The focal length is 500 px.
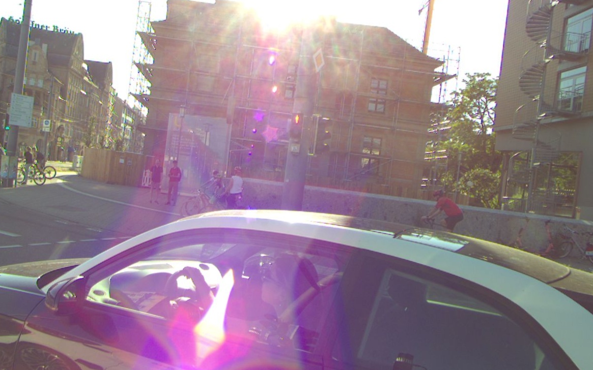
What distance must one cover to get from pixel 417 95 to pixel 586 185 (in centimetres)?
1177

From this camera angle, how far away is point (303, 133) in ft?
36.3

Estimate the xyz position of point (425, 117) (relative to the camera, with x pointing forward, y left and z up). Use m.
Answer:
(37.09, -9.08, 4.65)

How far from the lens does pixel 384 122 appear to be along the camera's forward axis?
1443 inches

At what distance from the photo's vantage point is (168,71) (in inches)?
1334

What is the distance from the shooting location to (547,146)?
35478 millimetres

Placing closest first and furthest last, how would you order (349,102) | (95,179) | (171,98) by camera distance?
(95,179) < (171,98) < (349,102)

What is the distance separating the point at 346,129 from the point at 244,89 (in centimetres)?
777

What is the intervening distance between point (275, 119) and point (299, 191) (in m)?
24.1

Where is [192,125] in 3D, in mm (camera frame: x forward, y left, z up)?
(25985, 5518, 2992)

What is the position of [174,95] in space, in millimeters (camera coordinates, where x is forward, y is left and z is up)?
(34471, 8551, 6037)

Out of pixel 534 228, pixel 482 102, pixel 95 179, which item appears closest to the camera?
pixel 534 228

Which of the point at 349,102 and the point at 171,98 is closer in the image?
the point at 171,98

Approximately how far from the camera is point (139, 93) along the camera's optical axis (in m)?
32.6

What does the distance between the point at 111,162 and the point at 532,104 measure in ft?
99.8

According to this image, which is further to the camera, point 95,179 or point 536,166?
point 536,166

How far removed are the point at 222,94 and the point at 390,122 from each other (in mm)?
12123

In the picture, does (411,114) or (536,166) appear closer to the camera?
(536,166)

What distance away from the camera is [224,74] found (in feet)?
115

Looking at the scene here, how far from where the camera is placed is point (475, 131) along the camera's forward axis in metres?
69.9

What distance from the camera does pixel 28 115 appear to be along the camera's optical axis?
19992mm

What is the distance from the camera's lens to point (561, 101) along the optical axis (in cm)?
3374

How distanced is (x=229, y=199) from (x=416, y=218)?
24.6 ft
